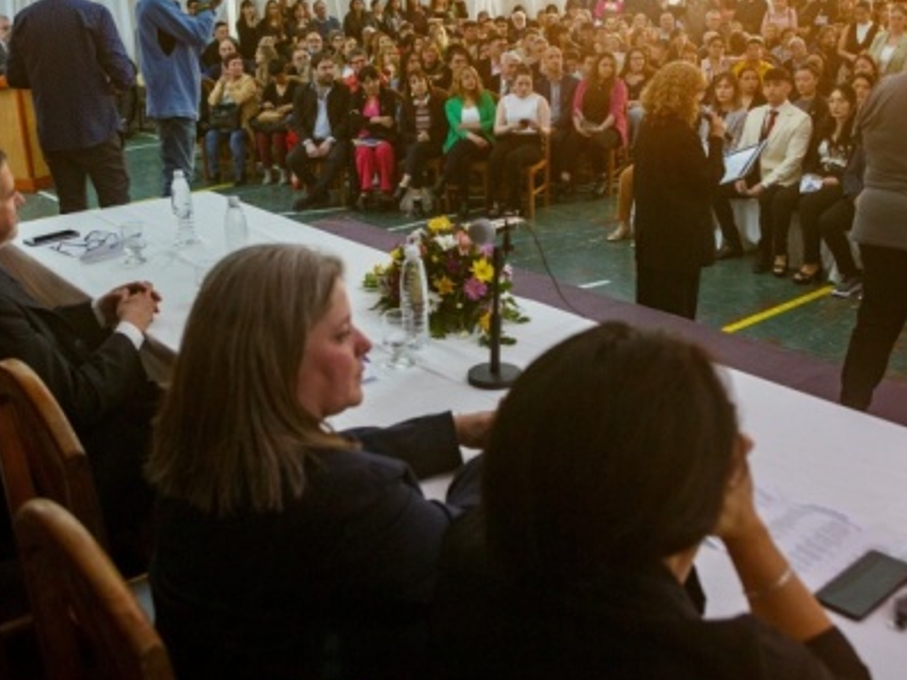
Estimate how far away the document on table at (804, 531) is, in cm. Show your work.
Edge pixels: (757, 486), (830, 578)
Real span: about 18.8 cm
Apparent span = sqrt((830 - 757)^2 + (578 - 486)^2) = 117 px
Focal length: about 980 px
Distance = focal length * real span / apparent span = 980 * 18.8 / 117 = 157.5 cm
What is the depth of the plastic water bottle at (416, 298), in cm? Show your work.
Edge pixels: (412, 233), (416, 351)
Real span: about 29.2 cm
Apparent span = sqrt((416 - 412)^2 + (351 - 233)^2) = 118 px
Distance = focal length * real span / apparent span = 980 * 29.2 / 118 = 242.5 cm
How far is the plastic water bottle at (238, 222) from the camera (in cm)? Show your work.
Edge pixels: (232, 195), (238, 248)
Real span: about 17.8 cm
Apparent span = sqrt((238 - 232)^2 + (248 - 195)^2) = 53 px
Distance = focal length * real span / apparent span = 980 * 17.8 / 53 = 329.1 cm
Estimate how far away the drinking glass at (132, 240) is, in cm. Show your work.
Edge pixels: (129, 221), (136, 265)
Real span: about 15.1 cm
Apparent span = sqrt((136 - 129)^2 + (265 - 221)^2) = 45 px
Distance = focal length * real span / apparent span = 980 * 15.1 / 45 = 328.8 cm
